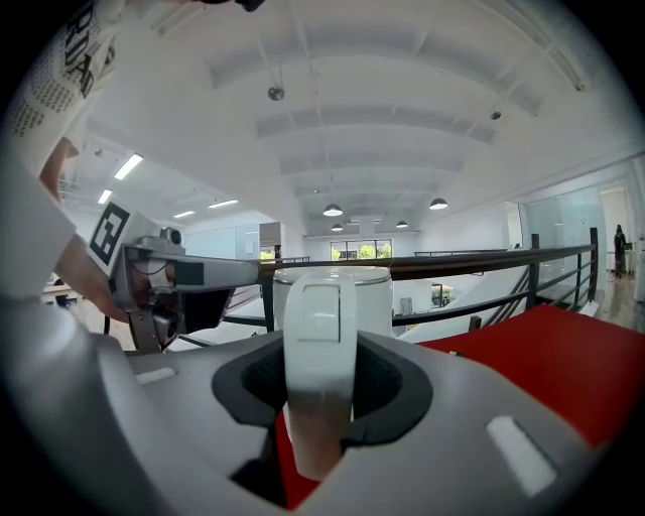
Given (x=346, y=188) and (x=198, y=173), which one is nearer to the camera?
(x=198, y=173)

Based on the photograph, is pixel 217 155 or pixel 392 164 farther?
pixel 392 164

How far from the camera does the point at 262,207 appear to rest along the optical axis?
338.1cm

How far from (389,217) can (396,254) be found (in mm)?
1897

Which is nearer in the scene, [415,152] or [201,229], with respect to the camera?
[415,152]

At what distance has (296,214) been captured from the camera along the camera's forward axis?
236.90 inches

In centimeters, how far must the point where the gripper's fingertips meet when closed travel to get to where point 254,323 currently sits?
60.6

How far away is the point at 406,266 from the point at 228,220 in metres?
6.712

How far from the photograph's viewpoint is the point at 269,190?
3617 mm

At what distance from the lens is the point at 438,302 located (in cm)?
717.9

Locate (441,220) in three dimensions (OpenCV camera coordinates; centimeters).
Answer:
(452.1, -138.4, 498.1)

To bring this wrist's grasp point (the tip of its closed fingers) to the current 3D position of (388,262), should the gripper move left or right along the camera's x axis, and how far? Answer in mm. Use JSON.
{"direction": "right", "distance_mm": 226}

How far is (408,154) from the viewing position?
3356 mm

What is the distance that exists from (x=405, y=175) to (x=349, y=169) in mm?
1930

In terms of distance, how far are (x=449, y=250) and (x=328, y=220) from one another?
18.120 ft

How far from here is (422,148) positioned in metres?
3.011

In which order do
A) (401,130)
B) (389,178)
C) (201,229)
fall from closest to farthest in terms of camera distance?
(401,130) → (389,178) → (201,229)

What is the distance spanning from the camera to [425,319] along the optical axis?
51.4cm

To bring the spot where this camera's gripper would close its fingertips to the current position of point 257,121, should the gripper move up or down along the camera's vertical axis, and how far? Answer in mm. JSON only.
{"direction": "up", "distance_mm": 2726}

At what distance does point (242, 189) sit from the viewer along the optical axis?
8.374 feet

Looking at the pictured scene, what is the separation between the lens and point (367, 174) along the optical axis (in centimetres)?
447.7

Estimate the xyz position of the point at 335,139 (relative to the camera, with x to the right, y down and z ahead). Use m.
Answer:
(0.222, -2.692, 3.012)

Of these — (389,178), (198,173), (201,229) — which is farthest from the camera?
(201,229)

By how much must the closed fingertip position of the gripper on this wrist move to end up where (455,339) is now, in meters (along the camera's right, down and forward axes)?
(0.430, 0.220, 0.263)

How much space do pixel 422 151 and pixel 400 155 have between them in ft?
1.995

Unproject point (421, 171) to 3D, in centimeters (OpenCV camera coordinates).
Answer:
(305.7, -267.0, 399.2)

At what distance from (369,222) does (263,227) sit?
4610mm
